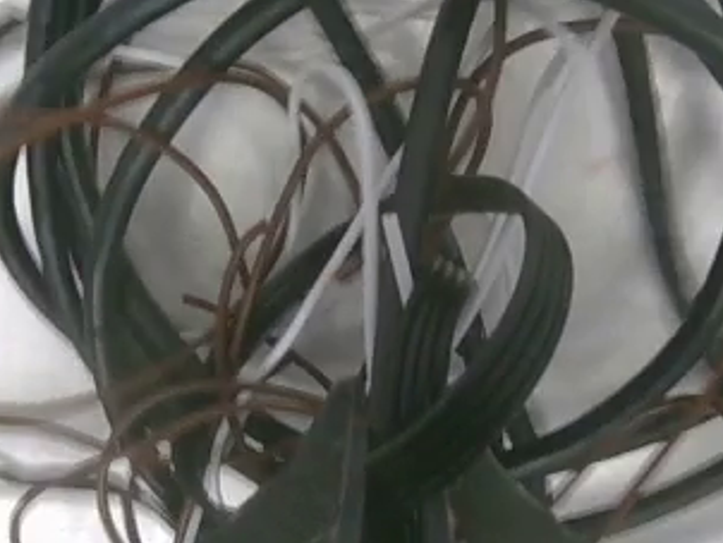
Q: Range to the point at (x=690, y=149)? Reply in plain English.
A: About 18.0 cm.
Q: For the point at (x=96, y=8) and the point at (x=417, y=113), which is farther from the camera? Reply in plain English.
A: It would be the point at (x=96, y=8).
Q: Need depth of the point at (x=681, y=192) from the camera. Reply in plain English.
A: Its depth is about 18.2 cm.
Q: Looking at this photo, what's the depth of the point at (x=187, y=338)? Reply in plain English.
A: About 20.0 cm.
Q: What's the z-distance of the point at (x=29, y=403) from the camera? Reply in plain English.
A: It's 21.8 cm away.
